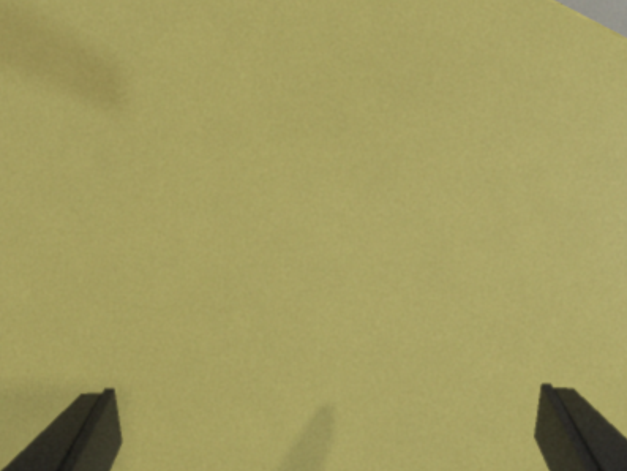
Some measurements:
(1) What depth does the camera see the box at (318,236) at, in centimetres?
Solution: 17.5 centimetres
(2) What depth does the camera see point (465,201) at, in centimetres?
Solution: 17.2 centimetres
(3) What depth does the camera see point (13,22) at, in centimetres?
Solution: 15.4 centimetres
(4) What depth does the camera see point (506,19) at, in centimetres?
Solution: 15.5 centimetres
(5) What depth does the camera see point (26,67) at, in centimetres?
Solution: 15.8 centimetres
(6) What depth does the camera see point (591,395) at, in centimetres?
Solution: 19.6 centimetres
